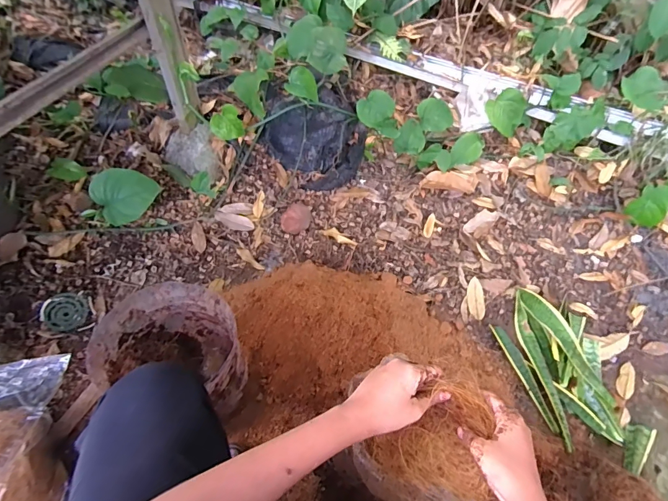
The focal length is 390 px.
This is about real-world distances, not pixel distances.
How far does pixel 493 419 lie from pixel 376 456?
0.611ft

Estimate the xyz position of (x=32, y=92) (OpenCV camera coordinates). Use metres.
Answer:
(-0.565, -0.296, 0.730)

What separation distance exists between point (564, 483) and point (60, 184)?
1.436 meters

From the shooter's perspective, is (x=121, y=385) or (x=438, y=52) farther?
(x=438, y=52)

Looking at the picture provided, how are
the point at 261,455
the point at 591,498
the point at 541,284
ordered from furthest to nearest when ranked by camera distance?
1. the point at 541,284
2. the point at 591,498
3. the point at 261,455

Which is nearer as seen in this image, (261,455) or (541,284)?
(261,455)

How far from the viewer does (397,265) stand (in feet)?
3.589

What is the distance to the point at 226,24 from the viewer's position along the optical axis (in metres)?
1.663

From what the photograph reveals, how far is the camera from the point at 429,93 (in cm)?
144.4

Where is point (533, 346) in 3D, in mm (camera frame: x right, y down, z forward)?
(488, 236, 954)

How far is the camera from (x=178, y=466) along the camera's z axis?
40.7cm

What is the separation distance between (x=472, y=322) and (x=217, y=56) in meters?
1.420

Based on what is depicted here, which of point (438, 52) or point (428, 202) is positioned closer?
point (428, 202)

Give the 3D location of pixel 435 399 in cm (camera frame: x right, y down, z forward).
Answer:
(12.1, 17.8, 46.6)

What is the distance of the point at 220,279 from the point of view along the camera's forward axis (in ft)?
3.437

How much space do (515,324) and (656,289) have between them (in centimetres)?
38.5

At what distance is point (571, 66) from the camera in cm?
146.2

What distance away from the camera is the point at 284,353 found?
2.826ft

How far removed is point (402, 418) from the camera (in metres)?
0.429

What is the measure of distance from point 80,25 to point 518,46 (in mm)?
1760

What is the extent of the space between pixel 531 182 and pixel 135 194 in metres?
1.123

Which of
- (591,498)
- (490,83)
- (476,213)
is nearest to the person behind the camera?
(591,498)

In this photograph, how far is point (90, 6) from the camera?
1.665 meters
